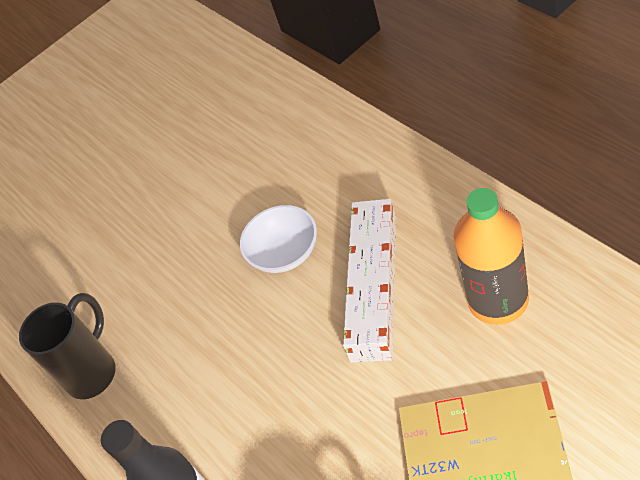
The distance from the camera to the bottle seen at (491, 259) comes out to 92.5cm.
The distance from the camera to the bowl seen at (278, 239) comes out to 116.4cm.
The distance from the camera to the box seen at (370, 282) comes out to 105.0cm.
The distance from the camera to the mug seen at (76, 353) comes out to 103.6cm.
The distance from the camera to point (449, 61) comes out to 215.5cm.
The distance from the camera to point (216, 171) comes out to 126.4cm.
